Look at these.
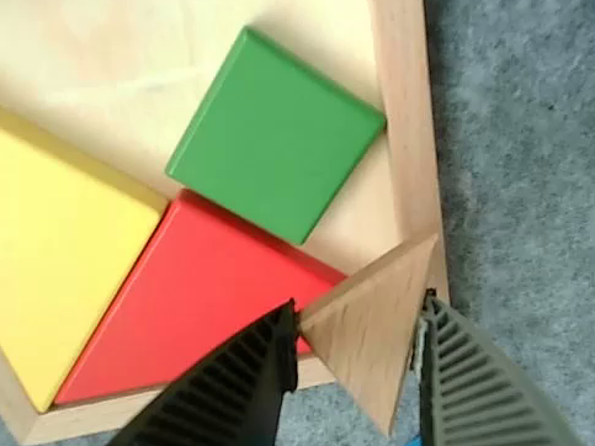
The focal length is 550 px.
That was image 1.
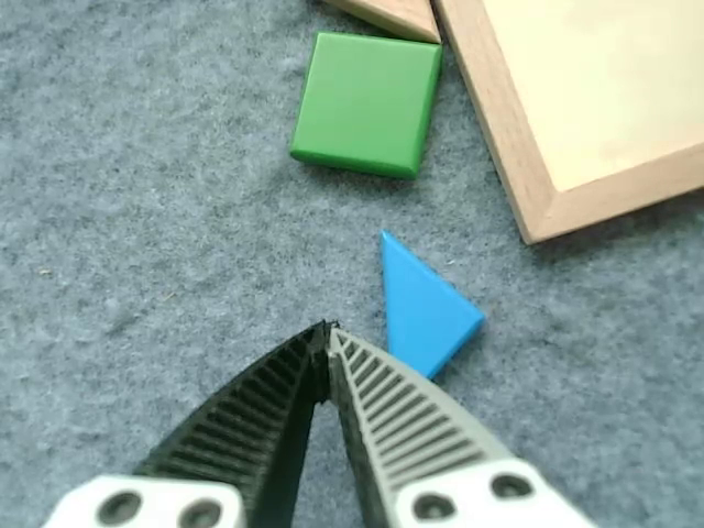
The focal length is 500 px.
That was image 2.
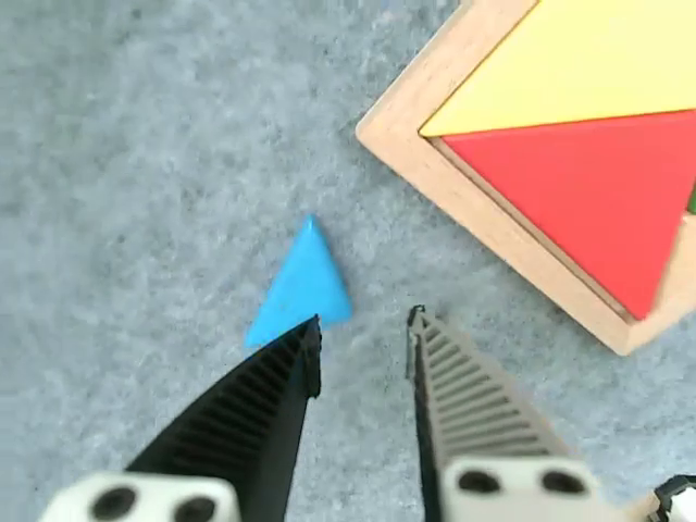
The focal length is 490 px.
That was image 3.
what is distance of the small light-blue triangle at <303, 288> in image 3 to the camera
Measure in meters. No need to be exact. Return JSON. {"answer_m": 0.15}
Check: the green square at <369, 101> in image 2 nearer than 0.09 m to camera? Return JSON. {"answer": false}
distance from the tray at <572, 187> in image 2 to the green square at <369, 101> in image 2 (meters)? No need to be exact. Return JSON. {"answer_m": 0.06}
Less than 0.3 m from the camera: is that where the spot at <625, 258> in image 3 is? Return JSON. {"answer": true}
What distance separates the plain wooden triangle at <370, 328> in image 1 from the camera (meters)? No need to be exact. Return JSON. {"answer_m": 0.11}
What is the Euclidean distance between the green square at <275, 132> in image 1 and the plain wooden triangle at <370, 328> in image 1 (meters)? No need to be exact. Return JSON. {"answer_m": 0.05}
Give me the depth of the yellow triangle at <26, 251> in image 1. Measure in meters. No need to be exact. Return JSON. {"answer_m": 0.13}
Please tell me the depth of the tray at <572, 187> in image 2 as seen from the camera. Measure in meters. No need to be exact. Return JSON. {"answer_m": 0.12}
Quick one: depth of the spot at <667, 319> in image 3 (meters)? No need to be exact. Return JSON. {"answer_m": 0.16}
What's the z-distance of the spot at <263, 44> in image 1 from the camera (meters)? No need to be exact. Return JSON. {"answer_m": 0.11}
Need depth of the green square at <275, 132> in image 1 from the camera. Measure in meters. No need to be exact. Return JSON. {"answer_m": 0.12}
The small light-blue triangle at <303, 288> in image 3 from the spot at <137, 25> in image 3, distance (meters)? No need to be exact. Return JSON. {"answer_m": 0.08}
